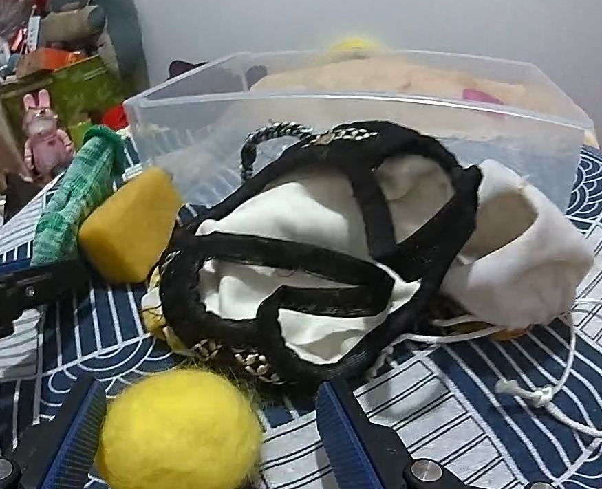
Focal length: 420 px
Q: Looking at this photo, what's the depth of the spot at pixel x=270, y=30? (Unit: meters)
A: 1.493 metres.
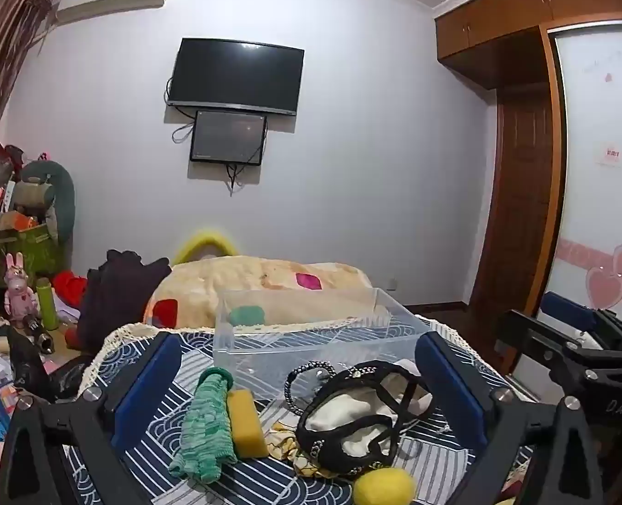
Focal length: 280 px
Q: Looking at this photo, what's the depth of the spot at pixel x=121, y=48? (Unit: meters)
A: 1.072 metres.
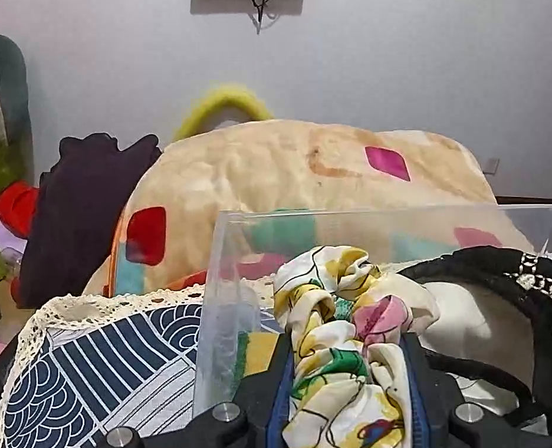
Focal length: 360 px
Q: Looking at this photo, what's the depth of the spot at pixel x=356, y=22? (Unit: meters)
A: 1.223 metres.
